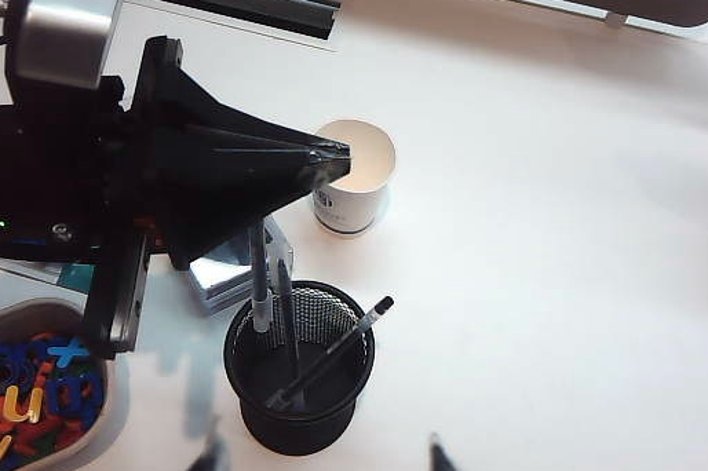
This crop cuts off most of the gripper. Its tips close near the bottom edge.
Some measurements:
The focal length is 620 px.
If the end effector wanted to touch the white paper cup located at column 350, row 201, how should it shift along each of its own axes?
Left: 2.4 cm; down: 16.4 cm; forward: 35.1 cm

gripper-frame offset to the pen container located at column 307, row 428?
Left: 4.3 cm; down: 24.1 cm; forward: 20.1 cm

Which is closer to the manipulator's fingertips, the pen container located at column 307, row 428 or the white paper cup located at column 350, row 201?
The pen container

